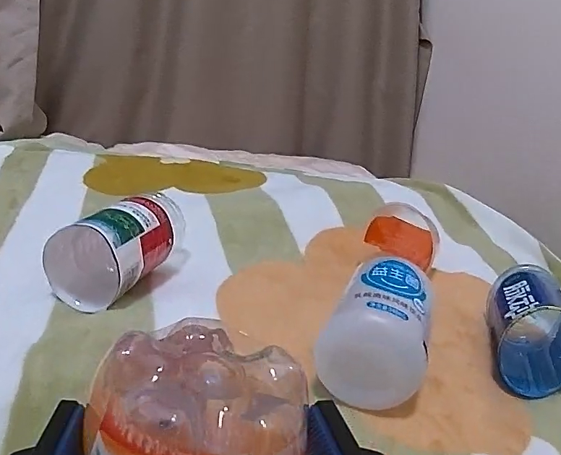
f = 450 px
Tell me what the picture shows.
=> Several plastic bottles or cut-off bottle pieces with colourful labels lie on a patterned fabric in front of a brownish-grey curtain, with one clear, bumpy-ended piece at the gripper in the foreground.
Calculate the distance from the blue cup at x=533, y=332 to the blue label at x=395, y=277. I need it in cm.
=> The distance is about 10.3 centimetres.
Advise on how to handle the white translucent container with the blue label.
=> Grip it gently around its sides, since it looks like thin plastic that could dent or roll if squeezed or pushed.
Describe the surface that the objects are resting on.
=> They are on a soft fabric cover with green and white stripes and large orange and mustard flower shapes.
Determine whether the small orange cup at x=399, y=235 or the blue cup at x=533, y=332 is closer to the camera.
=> The blue cup is closer to the camera.
